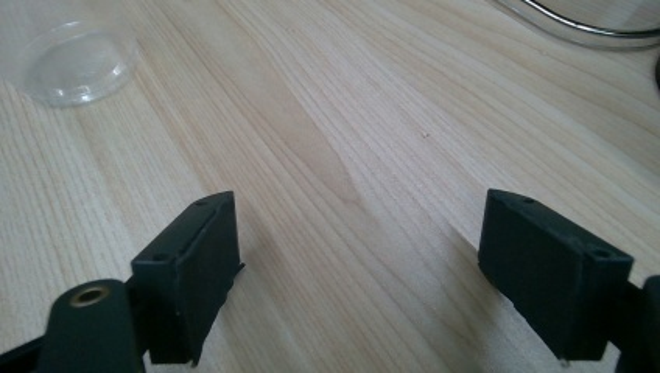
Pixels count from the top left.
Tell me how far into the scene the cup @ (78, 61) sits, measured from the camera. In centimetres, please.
14.6
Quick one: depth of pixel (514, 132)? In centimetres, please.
12.6
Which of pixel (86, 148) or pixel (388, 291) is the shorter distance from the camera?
pixel (388, 291)
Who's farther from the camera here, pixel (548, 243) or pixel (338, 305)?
pixel (338, 305)
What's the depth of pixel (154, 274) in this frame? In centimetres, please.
5.8
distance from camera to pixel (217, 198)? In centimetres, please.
8.3
